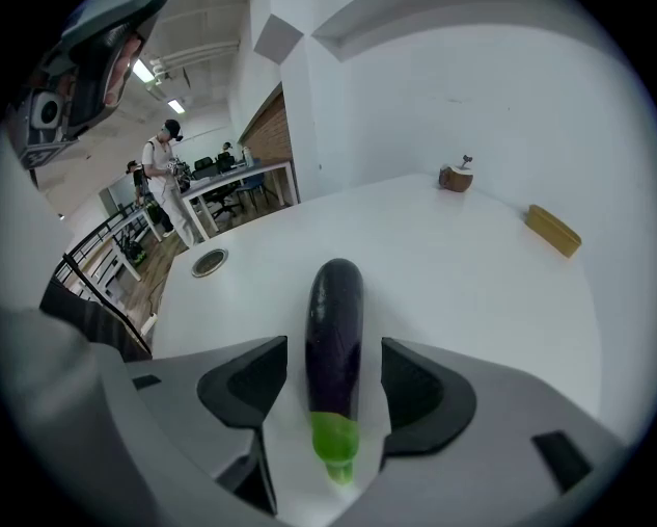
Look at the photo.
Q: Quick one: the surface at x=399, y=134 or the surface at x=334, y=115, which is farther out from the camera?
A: The surface at x=334, y=115
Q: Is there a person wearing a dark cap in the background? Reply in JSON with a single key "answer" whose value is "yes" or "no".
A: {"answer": "yes"}
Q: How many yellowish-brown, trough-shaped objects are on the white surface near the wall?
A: One
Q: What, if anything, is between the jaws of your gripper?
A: A purple eggplant with a green end
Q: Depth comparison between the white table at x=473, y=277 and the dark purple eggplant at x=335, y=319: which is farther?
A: The white table
